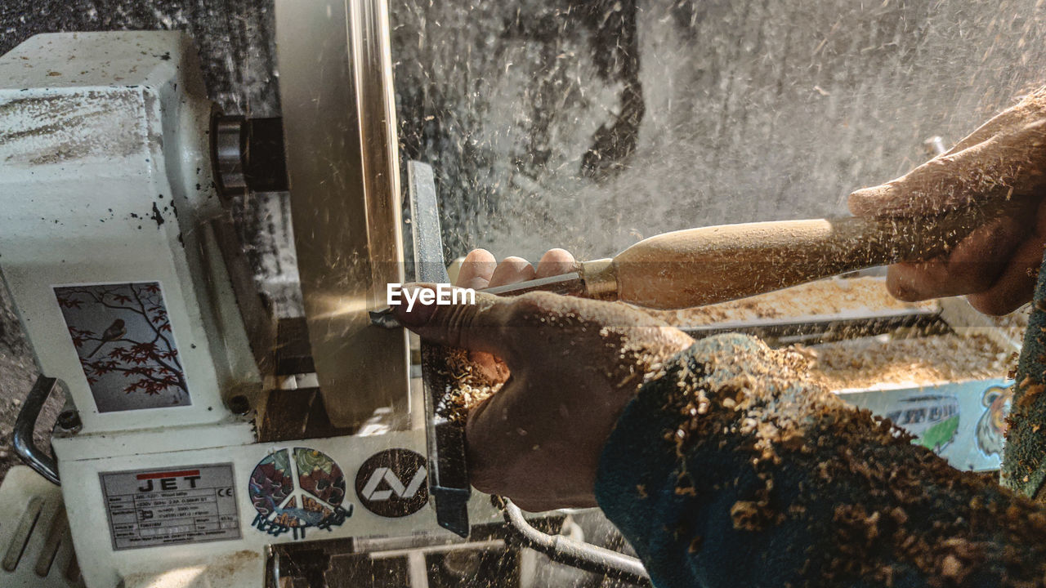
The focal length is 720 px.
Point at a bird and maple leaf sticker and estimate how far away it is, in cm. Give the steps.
Location: (124, 345)
Opposite edges: (85, 285), (164, 406)
Size in the image = √((164 - 85)² + (406 - 285)²) = 145 px
True size ≈ 8.6 cm
Distance from the camera = focal length · true size / size in the image = 720 · 8.6 / 145 = 42.7 cm
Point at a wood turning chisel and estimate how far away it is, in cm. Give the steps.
Location: (753, 256)
Opposite edges: (372, 314), (1020, 204)
Size in the image = √((1020 - 372)² + (314 - 204)²) = 657 px
True size ≈ 36.1 cm
Distance from the camera = focal length · true size / size in the image = 720 · 36.1 / 657 = 39.6 cm
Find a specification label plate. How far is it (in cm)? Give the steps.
Location: (171, 505)
Opposite edges: (105, 509), (235, 502)
Size in the image = √((235 - 105)² + (509 - 502)²) = 130 px
True size ≈ 8.5 cm
Distance from the camera = focal length · true size / size in the image = 720 · 8.5 / 130 = 47.1 cm
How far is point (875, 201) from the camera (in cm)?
40.2
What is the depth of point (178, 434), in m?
0.46
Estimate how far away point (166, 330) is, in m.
0.42
